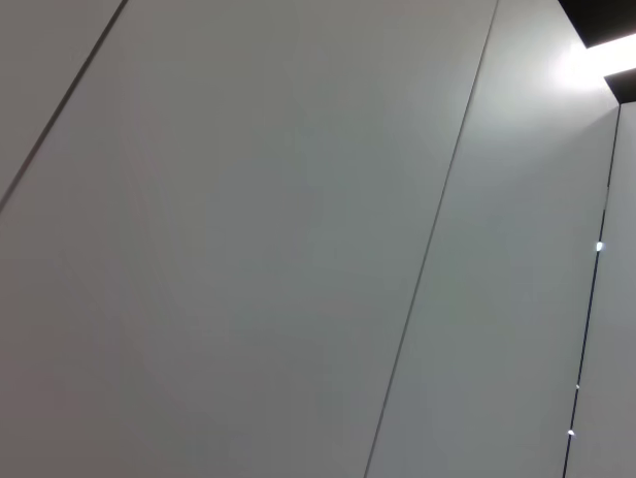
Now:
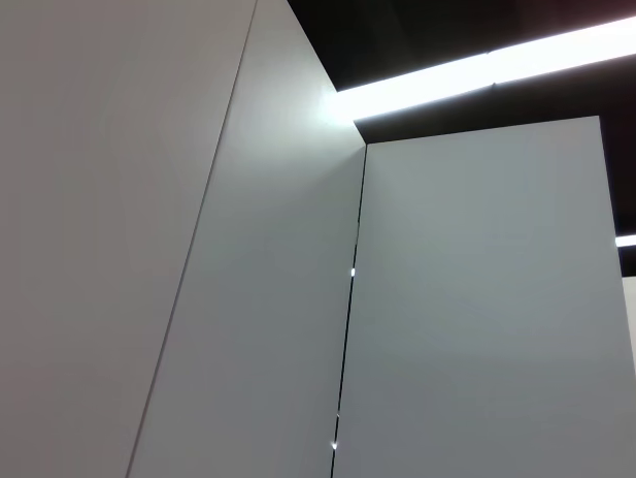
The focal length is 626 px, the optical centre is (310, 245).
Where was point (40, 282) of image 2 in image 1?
[322, 229]
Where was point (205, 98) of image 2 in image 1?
[455, 68]
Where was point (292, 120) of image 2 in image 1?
[539, 83]
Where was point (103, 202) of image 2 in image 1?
[368, 165]
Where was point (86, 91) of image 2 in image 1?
[357, 71]
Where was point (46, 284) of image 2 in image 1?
[326, 231]
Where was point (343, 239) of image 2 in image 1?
[590, 202]
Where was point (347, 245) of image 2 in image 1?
[594, 209]
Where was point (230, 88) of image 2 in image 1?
[478, 56]
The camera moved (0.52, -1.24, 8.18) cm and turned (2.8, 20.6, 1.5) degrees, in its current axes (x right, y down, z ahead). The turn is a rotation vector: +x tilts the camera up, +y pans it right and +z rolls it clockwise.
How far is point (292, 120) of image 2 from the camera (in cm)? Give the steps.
In image 1: (539, 83)
Lens distortion: small
Without the rotation = (539, 83) rotated by (-2.8, -20.6, -1.5) degrees = (300, 121)
Shift in x = 300 - 292 = 8 px, too small to triangulate
Depth by eye: about 90.2 cm
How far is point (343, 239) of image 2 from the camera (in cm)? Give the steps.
In image 1: (590, 202)
Lens distortion: small
Without the rotation = (590, 202) rotated by (-2.8, -20.6, -1.5) degrees = (347, 231)
Shift in y = 231 - 239 = -8 px, too small to triangulate
Depth by eye: about 106.1 cm
